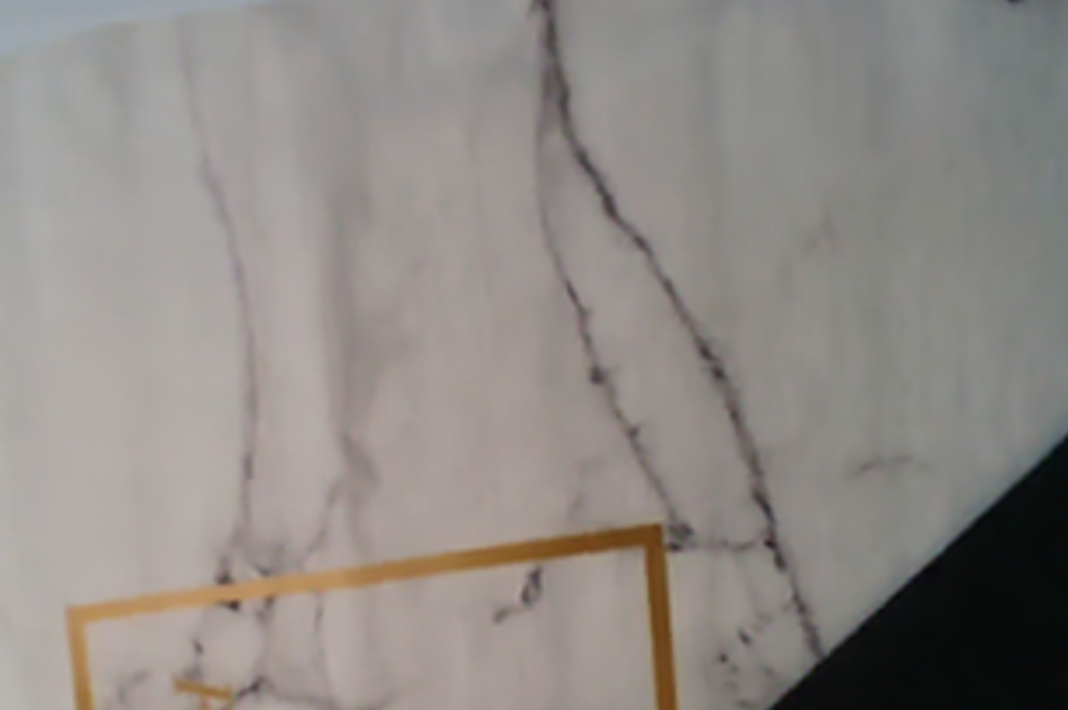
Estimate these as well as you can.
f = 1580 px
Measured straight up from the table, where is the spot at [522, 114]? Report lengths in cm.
0.0 cm
